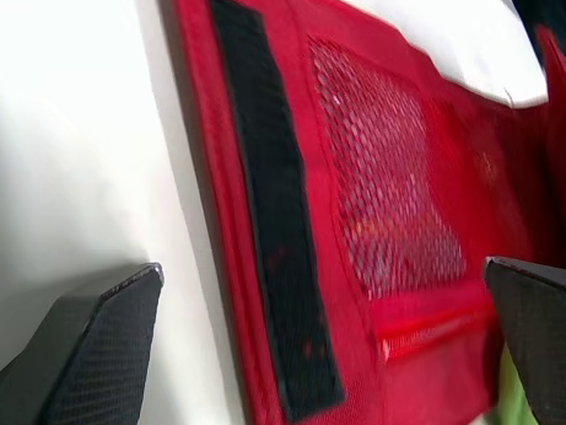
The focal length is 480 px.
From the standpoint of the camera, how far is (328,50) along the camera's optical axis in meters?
0.16

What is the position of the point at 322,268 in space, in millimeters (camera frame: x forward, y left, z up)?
(125, -10, -15)

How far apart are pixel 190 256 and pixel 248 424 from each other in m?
0.04

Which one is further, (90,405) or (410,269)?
(410,269)

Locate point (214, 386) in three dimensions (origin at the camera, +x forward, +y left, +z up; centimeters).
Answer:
(10.1, 1.5, -3.7)

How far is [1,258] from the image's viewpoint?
0.268 ft

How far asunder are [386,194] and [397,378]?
0.06 meters

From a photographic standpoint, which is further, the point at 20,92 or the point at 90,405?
the point at 20,92

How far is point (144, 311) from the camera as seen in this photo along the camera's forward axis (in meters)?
0.09

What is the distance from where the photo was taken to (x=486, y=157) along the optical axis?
243 millimetres

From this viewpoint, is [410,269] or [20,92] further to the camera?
[410,269]

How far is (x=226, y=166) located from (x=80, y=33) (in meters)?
0.04

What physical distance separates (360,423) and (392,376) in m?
0.02

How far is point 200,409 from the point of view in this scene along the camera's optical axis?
0.10 m

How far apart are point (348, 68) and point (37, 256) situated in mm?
122

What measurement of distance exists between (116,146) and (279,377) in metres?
0.06

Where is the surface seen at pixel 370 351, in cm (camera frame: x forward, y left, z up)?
(12.9, -2.4, -3.8)

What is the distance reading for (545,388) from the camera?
7.9cm

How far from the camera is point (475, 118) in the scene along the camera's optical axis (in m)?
0.25

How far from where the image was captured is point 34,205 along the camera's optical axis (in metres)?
0.09

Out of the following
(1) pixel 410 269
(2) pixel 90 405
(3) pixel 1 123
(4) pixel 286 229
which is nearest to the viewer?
(2) pixel 90 405

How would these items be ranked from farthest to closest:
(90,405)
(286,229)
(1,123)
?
(286,229), (1,123), (90,405)

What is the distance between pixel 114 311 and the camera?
2.94 inches
